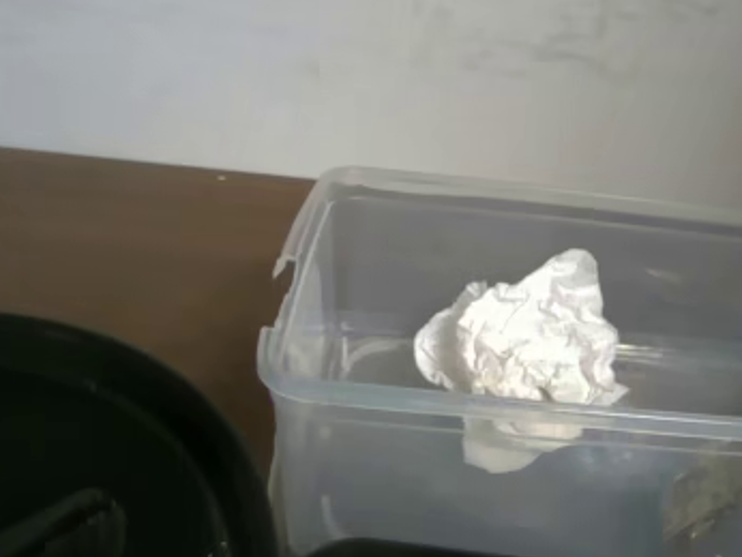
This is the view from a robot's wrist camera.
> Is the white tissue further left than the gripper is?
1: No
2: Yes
1
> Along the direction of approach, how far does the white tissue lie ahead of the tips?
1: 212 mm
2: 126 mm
1
